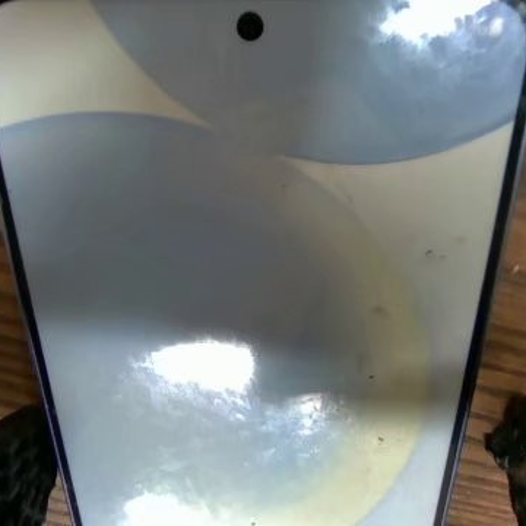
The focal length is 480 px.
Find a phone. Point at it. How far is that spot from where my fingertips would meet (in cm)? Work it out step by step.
Where the fingertips would meet: at (258, 432), depth ≈ 9.5 cm
Phone: at (256, 151), depth ≈ 6.9 cm
Forward = object depth − fingertip depth = 6.9 − 9.5 = -2.6 cm
Right of the fingertips ≈ 0.0 cm
Down from the fingertips ≈ -5.0 cm
Straight-line distance = √(forward² + right² + down²) = √((-2.6)² + 0.0² + (-5.0)²) = 5.6 cm
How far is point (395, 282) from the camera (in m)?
0.078
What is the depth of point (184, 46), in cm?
6.4
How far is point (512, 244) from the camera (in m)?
0.081
